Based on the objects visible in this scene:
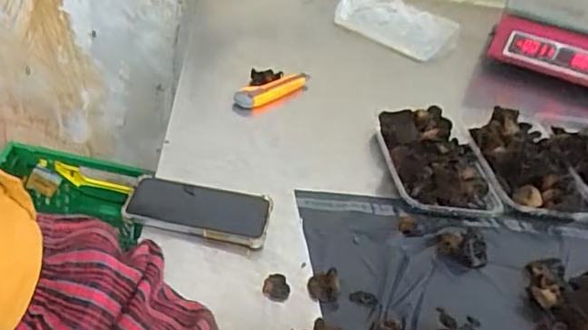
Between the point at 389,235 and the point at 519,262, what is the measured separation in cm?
16.2

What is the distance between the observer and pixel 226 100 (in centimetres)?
88.0

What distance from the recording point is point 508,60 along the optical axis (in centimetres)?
114.6

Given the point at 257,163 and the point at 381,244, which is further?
the point at 257,163

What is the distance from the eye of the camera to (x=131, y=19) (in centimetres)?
148.2

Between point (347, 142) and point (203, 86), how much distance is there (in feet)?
0.803

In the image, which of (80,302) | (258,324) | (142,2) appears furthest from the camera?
(142,2)

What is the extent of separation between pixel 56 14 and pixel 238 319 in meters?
1.243

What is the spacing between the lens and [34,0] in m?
1.496

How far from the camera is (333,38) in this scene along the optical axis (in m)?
1.272

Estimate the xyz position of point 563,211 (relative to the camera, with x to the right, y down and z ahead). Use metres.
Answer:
(0.337, 0.063, 0.781)

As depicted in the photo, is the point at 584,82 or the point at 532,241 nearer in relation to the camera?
the point at 532,241

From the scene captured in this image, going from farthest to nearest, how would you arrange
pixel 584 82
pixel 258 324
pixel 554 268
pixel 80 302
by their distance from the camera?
pixel 584 82 > pixel 554 268 > pixel 258 324 > pixel 80 302

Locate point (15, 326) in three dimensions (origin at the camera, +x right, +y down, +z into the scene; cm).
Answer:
(-14.6, 8.5, 27.0)

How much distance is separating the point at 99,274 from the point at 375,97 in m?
0.769

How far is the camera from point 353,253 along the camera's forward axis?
647 mm

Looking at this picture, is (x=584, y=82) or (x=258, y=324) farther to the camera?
(x=584, y=82)

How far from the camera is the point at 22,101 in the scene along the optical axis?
162.6 centimetres

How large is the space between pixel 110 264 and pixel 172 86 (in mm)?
1310

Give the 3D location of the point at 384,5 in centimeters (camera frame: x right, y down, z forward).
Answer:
(18.4, -33.7, 128.5)

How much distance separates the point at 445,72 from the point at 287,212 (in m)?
0.602

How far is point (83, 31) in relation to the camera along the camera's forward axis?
1508 millimetres

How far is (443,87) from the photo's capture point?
115.7 cm
